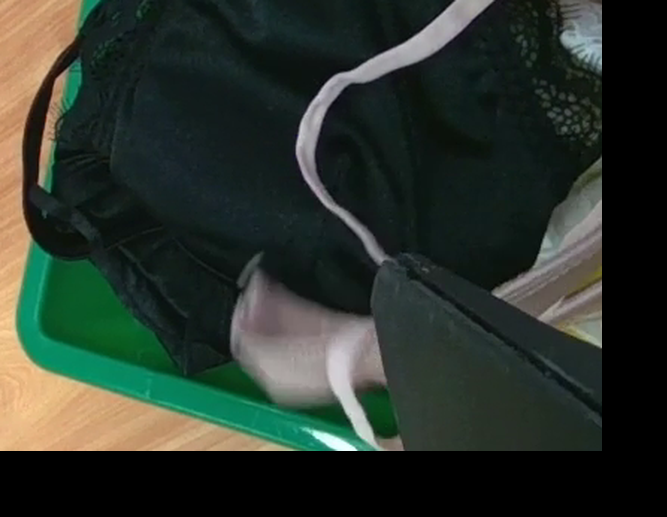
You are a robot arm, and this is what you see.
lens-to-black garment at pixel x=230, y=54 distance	265 mm
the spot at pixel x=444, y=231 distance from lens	248 mm
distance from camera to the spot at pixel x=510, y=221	249 mm
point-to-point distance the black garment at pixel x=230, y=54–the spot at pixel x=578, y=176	93 mm
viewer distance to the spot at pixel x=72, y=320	351 mm
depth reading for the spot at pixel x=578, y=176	250 mm
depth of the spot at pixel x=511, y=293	246 mm
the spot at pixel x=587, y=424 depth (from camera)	89 mm
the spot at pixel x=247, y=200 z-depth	266 mm
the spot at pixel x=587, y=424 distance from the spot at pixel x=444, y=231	160 mm
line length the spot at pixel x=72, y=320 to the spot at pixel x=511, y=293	170 mm
